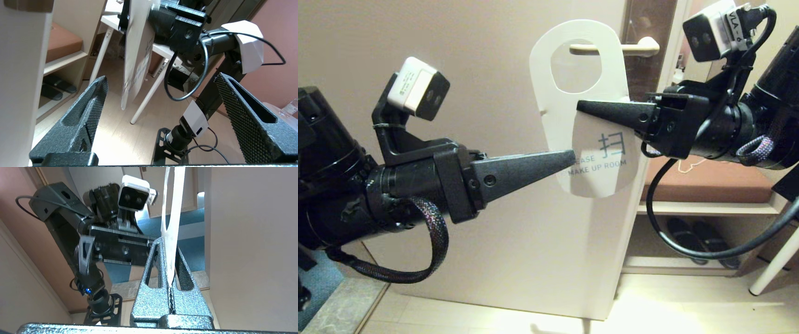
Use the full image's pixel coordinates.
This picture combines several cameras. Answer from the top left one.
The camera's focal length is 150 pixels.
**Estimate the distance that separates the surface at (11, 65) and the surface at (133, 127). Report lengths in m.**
about 1.116 meters

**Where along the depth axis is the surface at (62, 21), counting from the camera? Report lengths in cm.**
about 102.0 centimeters

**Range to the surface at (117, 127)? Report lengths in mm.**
about 1248 millimeters

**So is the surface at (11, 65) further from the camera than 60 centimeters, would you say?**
no

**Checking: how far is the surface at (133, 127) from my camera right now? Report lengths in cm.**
about 134.6 centimeters

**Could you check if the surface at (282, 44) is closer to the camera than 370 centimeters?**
yes

